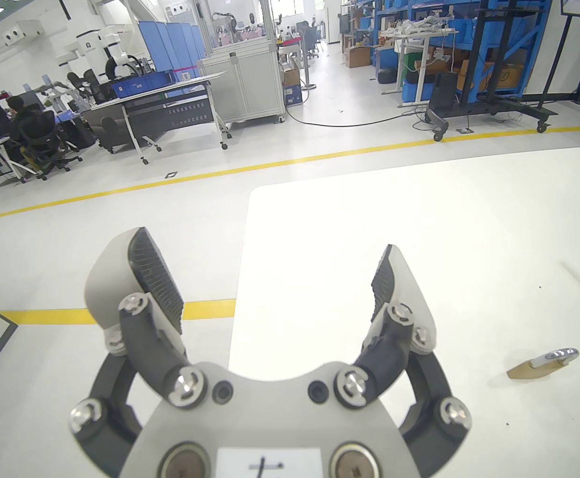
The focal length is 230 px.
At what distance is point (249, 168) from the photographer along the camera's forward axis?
2263mm

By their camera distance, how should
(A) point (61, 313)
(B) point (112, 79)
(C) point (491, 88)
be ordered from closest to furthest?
(A) point (61, 313)
(C) point (491, 88)
(B) point (112, 79)

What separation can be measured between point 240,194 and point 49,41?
718.5cm

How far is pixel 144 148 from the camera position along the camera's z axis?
3.257m

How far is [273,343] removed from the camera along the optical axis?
28.5 cm

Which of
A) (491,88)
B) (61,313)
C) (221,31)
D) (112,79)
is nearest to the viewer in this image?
(61,313)

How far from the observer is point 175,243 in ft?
5.310

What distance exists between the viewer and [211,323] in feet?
3.698

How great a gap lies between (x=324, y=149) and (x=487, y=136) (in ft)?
4.760

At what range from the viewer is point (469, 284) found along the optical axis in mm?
306

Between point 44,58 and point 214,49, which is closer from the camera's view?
point 214,49

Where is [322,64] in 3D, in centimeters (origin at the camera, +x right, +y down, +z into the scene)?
(84.7, -458.0, 578.5)

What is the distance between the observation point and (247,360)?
0.898 ft

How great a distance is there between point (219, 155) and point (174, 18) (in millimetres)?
5876

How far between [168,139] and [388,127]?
3.141 metres

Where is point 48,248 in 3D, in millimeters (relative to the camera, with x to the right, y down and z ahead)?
(-2192, 85, 1817)

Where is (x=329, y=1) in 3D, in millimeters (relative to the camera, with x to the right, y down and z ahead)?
(1080, -6441, 5725)

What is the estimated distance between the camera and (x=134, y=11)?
15.946ft

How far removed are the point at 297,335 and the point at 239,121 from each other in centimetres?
375.6

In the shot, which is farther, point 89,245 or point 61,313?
point 89,245

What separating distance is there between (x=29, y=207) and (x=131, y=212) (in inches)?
76.75

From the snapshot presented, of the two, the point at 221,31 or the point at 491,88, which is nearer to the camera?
the point at 491,88

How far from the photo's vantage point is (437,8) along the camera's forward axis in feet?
9.533
